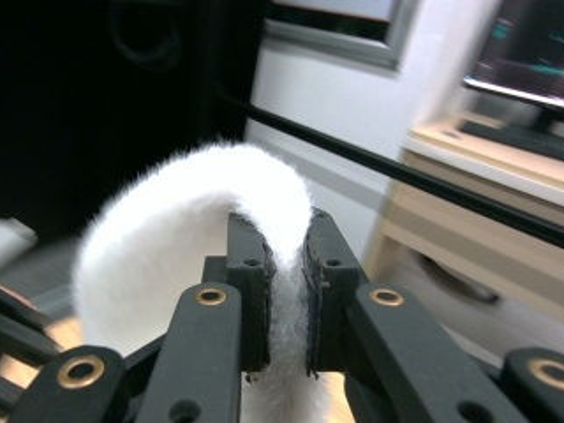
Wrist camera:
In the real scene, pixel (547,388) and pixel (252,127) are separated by 170 cm, point to point.
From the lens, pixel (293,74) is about 144 cm away.
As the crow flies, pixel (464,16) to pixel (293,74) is 56 cm.
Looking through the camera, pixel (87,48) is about 119 cm away.
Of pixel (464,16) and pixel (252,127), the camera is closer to pixel (464,16).
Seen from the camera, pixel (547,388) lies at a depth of 5 cm.
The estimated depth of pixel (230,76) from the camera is 130 cm.
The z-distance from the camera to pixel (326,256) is 8 cm.
